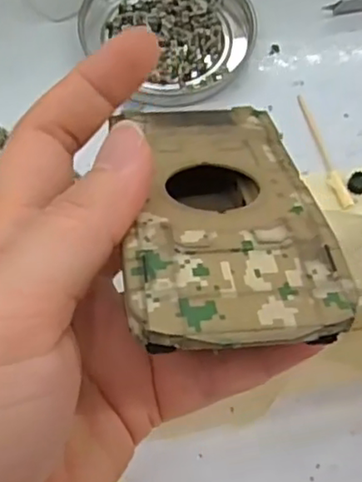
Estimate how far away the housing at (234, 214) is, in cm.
16.3
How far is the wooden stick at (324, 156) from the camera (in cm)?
27.6
